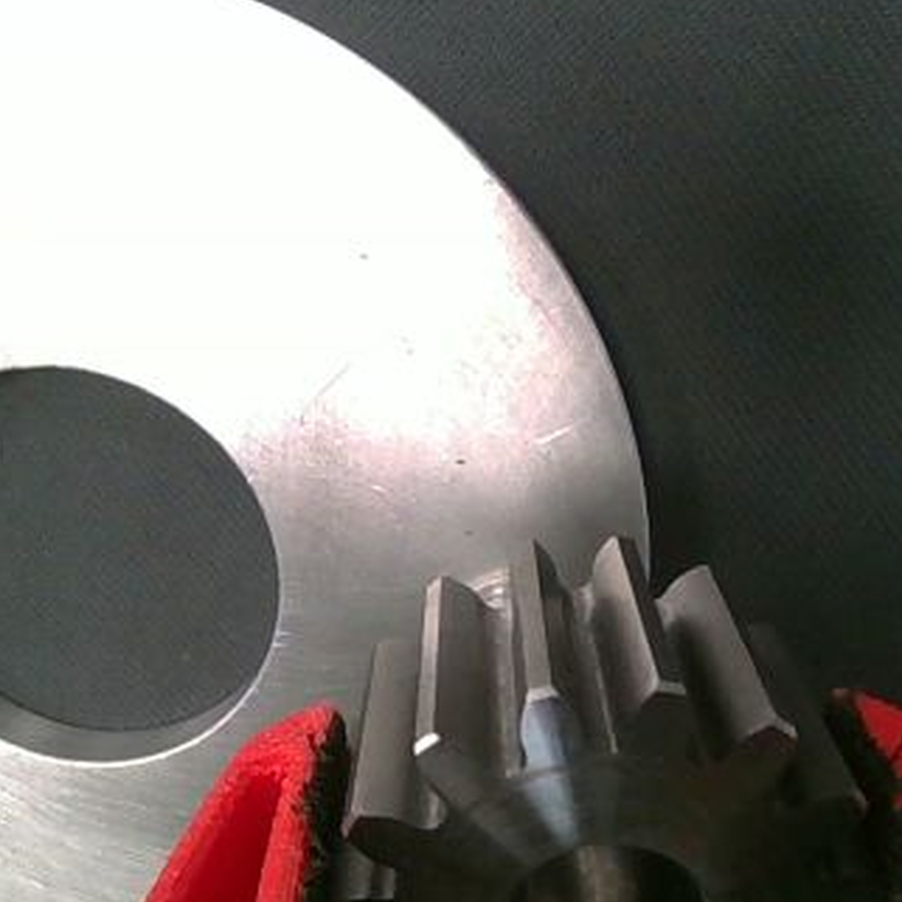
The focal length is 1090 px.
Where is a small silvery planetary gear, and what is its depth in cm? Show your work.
Position in the image: (605, 813)
Opposite edges: (347, 814), (857, 845)
Size in the image = √((857 - 347)² + (845 - 814)²) = 511 px
Actual size ≈ 3.8 cm
Distance from the camera = focal length · actual size / size in the image = 1090 · 3.8 / 511 = 8.1 cm
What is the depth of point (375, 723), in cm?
8.6
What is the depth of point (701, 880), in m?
0.079
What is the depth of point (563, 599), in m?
0.094
